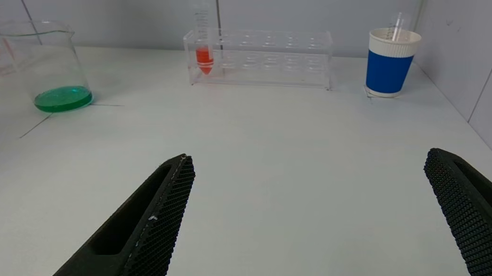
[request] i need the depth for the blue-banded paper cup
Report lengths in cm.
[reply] 45.2
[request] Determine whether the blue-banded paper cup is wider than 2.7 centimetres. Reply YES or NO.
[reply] YES
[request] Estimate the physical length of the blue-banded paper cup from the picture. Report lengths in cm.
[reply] 8.9
